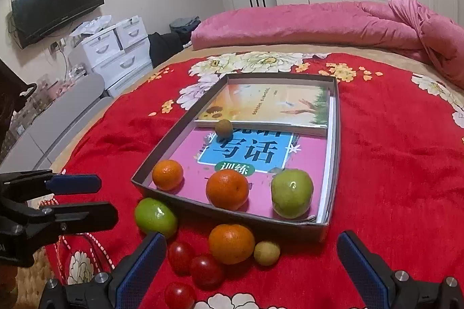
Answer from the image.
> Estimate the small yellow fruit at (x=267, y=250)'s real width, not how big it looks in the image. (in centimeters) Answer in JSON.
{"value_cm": 2.2}
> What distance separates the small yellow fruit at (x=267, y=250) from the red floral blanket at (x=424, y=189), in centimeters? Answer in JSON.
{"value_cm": 19.3}
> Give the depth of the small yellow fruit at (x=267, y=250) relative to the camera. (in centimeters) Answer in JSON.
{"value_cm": 16.6}
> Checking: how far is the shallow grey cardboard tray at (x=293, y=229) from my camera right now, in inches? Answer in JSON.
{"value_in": 6.4}
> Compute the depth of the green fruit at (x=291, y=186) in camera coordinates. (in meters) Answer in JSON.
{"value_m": 0.172}
